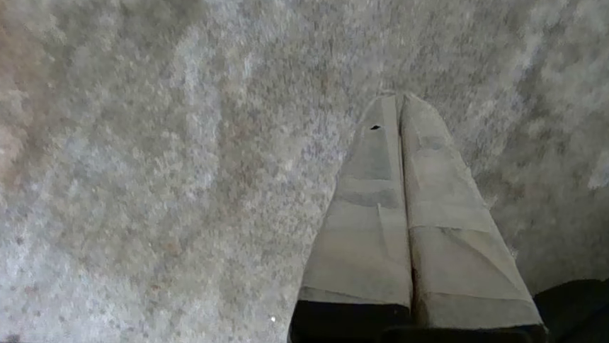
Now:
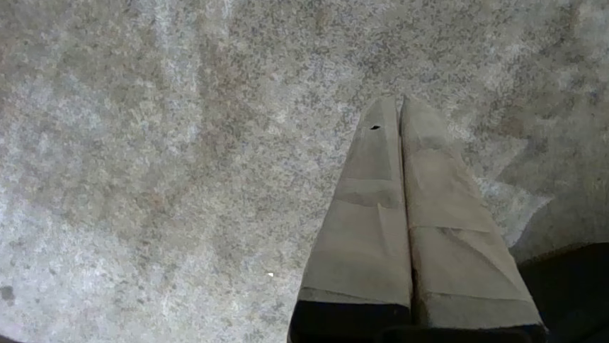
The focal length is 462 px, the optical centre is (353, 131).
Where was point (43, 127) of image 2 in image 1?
[75, 174]
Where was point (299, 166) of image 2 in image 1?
[303, 211]
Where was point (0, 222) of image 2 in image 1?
[20, 267]
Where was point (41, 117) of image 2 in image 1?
[74, 165]
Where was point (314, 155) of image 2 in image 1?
[317, 200]
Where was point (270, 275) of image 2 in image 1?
[272, 320]
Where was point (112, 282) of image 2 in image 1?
[119, 329]
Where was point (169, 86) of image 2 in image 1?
[192, 137]
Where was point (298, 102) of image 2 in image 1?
[304, 152]
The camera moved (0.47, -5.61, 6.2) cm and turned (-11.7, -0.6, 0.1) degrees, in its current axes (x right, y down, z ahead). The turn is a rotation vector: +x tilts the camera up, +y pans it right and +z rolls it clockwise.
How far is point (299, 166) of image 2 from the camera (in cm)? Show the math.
Same point in image 1: (303, 211)
Lens distortion: small
Corrected for the turn = (303, 211) rotated by (11.7, 0.6, -0.1) degrees = (309, 116)
Parallax in y = 116 - 166 = -50 px
Pixels from centre = 116 - 131 = -15 px
Depth = (focal length * move down - pixels from centre * move ahead) / parallax = (462 * (-5.61) - (-15) * 6.2) / (-50) = (-2591.82 - (-93)) / (-50) = -2498.82 / (-50) = 50.0 cm
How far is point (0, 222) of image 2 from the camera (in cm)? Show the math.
Same point in image 1: (20, 267)
Lens distortion: small
Corrected for the turn = (20, 267) rotated by (11.7, 0.6, -0.1) degrees = (40, 169)
Parallax in y = 169 - 222 = -53 px
Pixels from centre = 169 - 131 = 38 px
Depth = (focal length * move down - pixels from centre * move ahead) / parallax = (462 * (-5.61) - 38 * 6.2) / (-53) = (-2591.82 - 235.6) / (-53) = -2827.42 / (-53) = 53.3 cm
